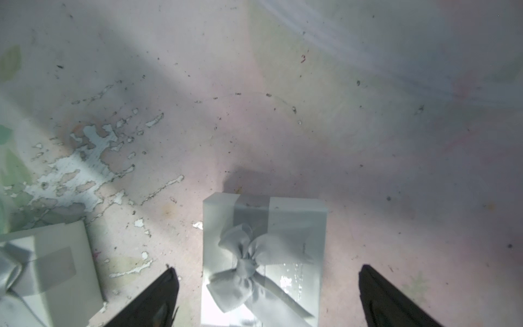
the jewelry box @ (263, 215) forward separation from the gripper tips along the approach axis (m): 0.022
gripper-frame in-plane TCP move to the jewelry box @ (263, 215) (m): 0.001 left, 0.018 up
left/right shift for the grey ribbon bow @ (243, 263) (m): 0.012 left
fingers to the grey ribbon bow @ (243, 263) forward along the gripper's pointing direction (m): 0.006
